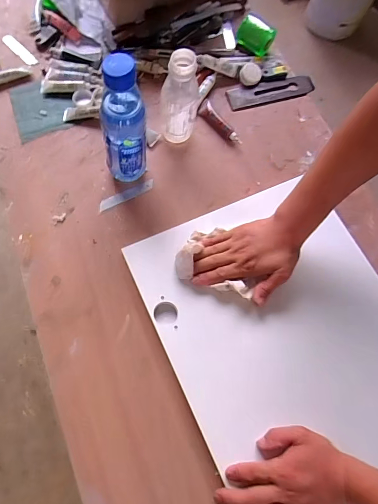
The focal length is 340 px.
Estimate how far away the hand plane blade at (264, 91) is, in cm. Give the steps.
Endpoints: (227, 101), (313, 83)
Actual size ≈ 16.9 cm
Size in pixels = √((313 − 227)² + (101 − 83)²) = 88 px
Depth = focal length × actual size / size in pixels = 340 × 16.9 / 88 = 65.3 cm
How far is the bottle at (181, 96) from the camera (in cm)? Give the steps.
Endpoints: (186, 48), (174, 144)
Actual size ≈ 15.8 cm
Size in pixels = √((186 − 174)² + (144 − 48)²) = 97 px
Depth = focal length × actual size / size in pixels = 340 × 15.8 / 97 = 55.4 cm
